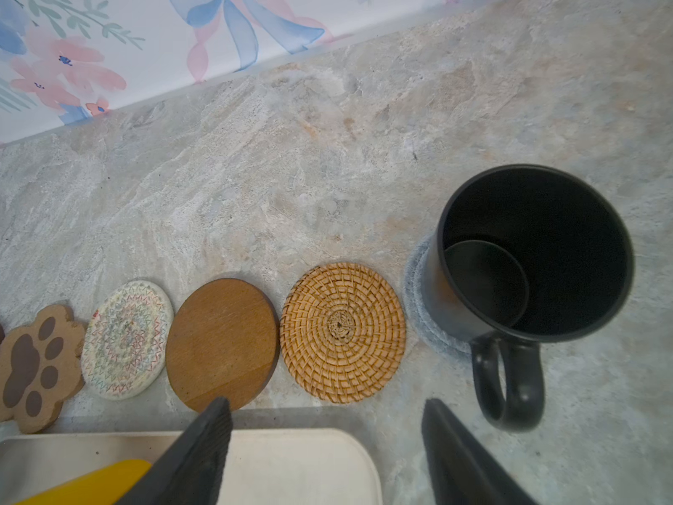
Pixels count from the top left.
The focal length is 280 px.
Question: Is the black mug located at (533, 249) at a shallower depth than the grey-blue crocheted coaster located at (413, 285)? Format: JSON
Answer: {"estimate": true}

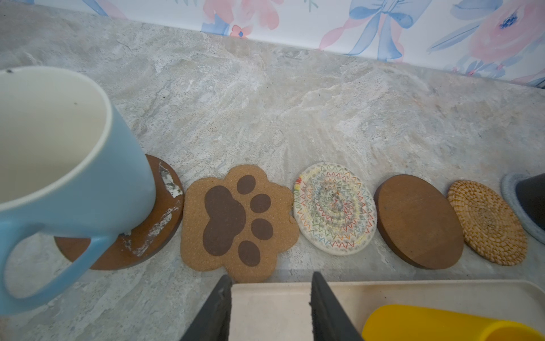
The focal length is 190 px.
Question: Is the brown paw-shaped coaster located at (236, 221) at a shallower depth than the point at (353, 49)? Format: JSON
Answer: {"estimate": true}

